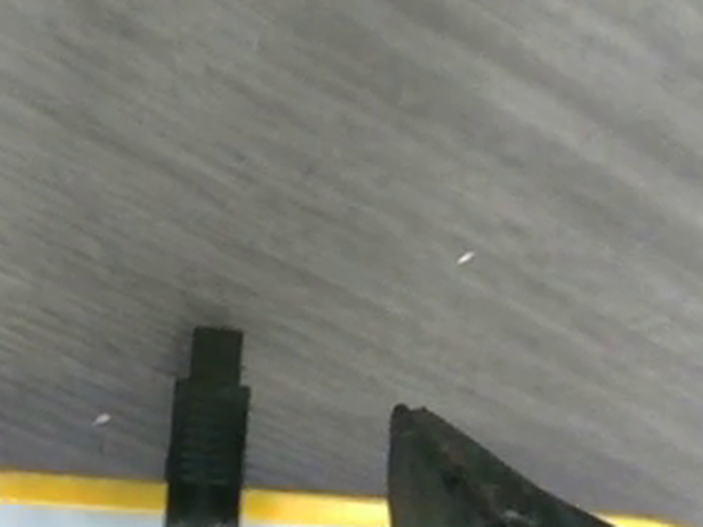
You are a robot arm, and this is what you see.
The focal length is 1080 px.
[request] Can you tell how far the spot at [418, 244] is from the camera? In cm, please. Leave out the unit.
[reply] 19.1
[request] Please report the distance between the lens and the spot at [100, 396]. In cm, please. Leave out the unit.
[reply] 20.5
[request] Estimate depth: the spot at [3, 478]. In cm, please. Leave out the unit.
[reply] 18.4
